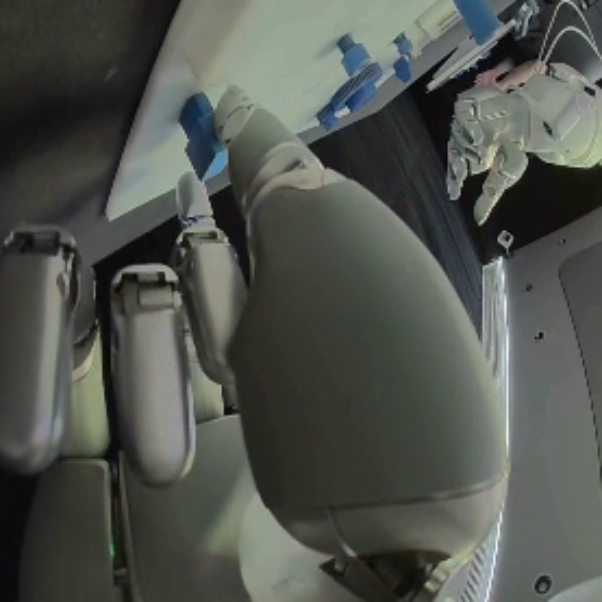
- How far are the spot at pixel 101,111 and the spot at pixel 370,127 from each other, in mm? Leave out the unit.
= 1516
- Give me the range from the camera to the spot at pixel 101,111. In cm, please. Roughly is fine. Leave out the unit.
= 8
